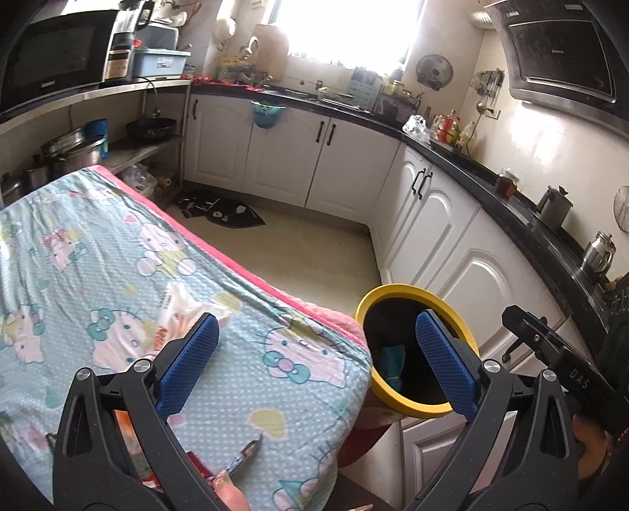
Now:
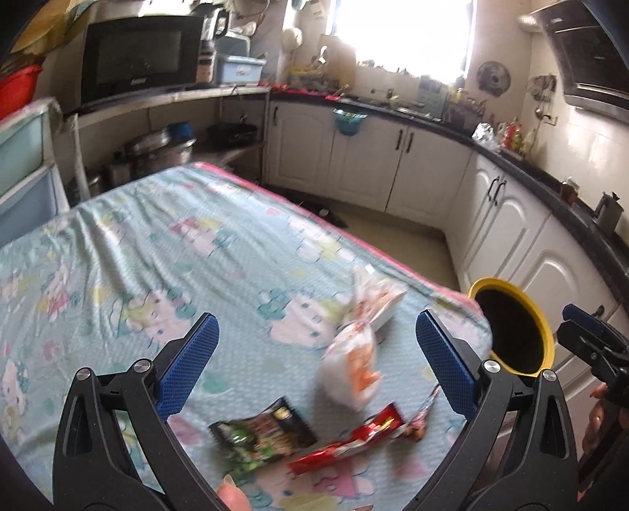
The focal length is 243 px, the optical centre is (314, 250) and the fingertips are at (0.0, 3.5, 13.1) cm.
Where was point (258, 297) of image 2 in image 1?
[89, 316]
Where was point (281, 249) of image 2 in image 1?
[123, 261]
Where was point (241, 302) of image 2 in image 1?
[75, 321]
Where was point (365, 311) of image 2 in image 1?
[165, 341]
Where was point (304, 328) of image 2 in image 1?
[122, 352]
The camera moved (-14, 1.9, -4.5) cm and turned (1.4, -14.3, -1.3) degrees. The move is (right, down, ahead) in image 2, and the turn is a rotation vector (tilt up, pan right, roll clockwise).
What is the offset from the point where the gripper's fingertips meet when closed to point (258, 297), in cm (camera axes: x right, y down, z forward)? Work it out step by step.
Same point in image 1: (89, 316)
Lens distortion: too large to triangulate
Depth by eye ≈ 27.9 cm
Right of the camera ≈ -6.5 cm
Down from the camera ≈ 5.6 cm
From the fingertips = (right, down, depth) − fingertips = (-6.5, 5.6, 27.9) − (0.0, 3.5, 13.1) = (-6.5, 2.1, 14.8) cm
Would the fingertips close on that exact spot? no
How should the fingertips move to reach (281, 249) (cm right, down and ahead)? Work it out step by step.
Same point in image 1: (123, 261)
Lens distortion: too large to triangulate
Depth by eye ≈ 34.9 cm
Right of the camera = (x − centre x) × depth ÷ focal length = (281 − 314) × 34.9 ÷ 243 = -4.7 cm
Down from the camera = (y − centre y) × depth ÷ focal length = (249 − 250) × 34.9 ÷ 243 = -0.1 cm
From the fingertips = (right, down, depth) − fingertips = (-4.7, -0.1, 34.9) − (0.0, 3.5, 13.1) = (-4.7, -3.6, 21.8) cm
Would the fingertips close on that exact spot? no
